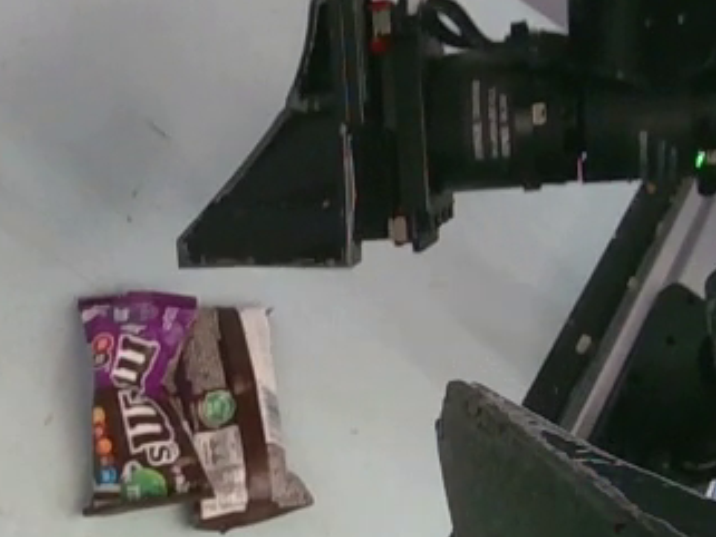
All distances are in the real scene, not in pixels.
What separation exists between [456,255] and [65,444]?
27.9 cm

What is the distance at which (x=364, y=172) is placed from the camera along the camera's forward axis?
37.5 cm

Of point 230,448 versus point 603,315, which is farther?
point 603,315

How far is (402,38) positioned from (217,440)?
0.219m

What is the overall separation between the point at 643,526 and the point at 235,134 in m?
0.523

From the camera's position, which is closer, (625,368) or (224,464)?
(224,464)

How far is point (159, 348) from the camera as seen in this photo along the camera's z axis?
18.61 inches

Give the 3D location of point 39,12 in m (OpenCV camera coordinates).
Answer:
(-0.200, -0.162, 0.579)

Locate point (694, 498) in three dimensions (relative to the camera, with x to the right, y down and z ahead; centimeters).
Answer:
(3.3, 2.3, 10.3)

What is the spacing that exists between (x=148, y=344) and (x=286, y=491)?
0.327 ft

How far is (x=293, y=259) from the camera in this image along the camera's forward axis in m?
0.377

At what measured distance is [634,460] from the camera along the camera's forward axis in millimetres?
580

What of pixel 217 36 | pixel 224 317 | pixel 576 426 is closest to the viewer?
pixel 224 317

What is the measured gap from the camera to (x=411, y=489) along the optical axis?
0.526 metres

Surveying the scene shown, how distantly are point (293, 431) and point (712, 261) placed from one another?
344mm

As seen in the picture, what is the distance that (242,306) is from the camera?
0.536 m

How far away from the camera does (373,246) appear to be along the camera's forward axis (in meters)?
0.598

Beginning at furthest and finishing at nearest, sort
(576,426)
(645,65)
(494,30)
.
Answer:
(494,30)
(576,426)
(645,65)

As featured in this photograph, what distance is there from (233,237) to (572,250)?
13.30 inches

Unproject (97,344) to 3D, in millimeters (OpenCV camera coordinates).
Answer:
(-130, 38, 460)

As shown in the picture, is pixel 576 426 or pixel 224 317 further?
pixel 576 426

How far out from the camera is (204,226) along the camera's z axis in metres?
0.387

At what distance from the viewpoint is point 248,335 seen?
50.4 cm
